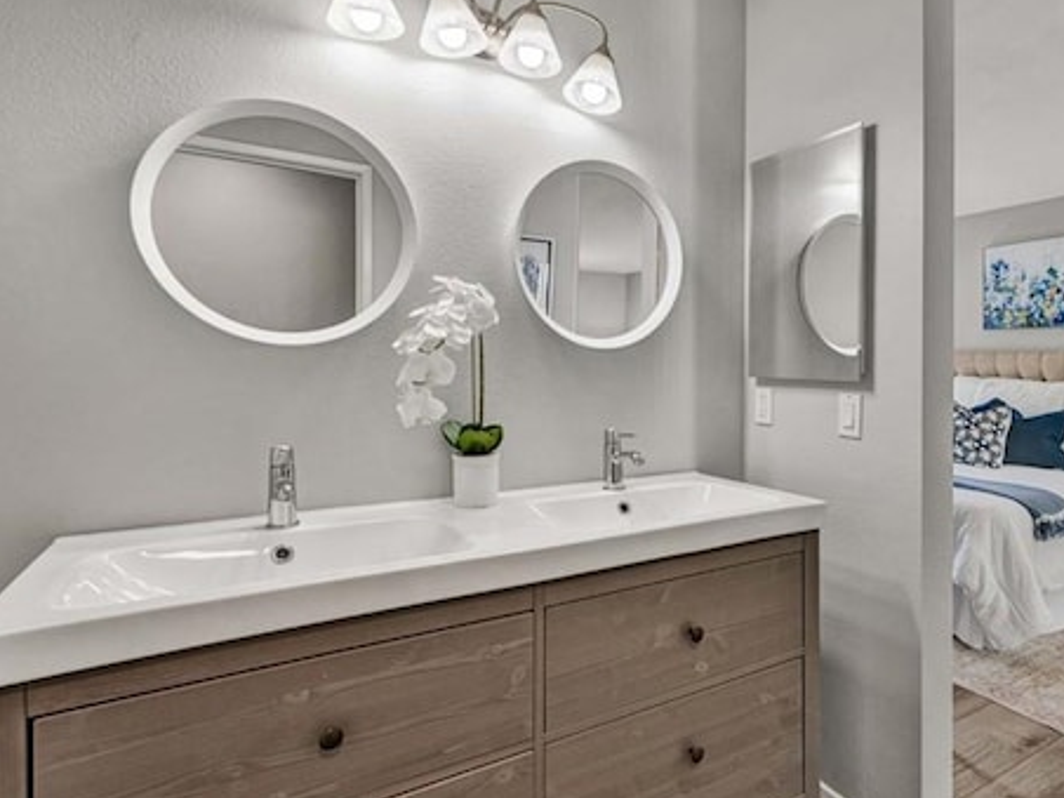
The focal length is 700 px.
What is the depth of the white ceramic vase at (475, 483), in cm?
160.7
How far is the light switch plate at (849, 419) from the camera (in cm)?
184.9
